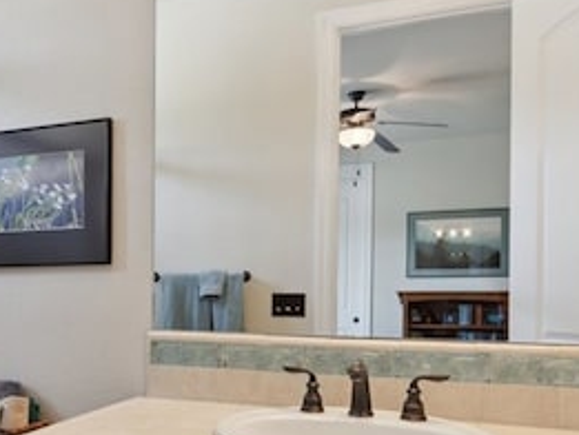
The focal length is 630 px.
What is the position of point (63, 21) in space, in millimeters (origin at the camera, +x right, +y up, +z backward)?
(-634, 546, -1722)

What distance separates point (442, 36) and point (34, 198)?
1108 millimetres

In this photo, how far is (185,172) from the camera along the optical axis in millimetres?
1620

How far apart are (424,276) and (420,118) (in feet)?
1.15

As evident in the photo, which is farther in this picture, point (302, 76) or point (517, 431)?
point (302, 76)

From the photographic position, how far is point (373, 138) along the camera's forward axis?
5.05ft

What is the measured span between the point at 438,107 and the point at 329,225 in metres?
0.35

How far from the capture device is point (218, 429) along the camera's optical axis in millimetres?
1174

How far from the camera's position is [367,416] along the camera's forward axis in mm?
1318

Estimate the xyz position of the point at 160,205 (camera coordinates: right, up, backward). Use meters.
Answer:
(-0.34, 0.03, -1.62)

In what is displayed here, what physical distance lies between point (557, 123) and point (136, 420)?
42.7 inches

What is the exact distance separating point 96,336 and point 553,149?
1.16 metres

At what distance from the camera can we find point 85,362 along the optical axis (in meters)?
1.62

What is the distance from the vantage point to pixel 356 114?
1553mm

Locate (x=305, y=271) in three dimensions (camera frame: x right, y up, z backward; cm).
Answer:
(3, -13, -155)

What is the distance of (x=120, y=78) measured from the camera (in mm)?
1666

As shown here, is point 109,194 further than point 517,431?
Yes

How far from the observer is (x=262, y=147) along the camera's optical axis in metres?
1.61

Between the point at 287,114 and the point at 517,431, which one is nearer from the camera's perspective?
the point at 517,431

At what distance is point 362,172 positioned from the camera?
5.01 ft

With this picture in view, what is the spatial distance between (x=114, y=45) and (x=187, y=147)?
1.16 ft
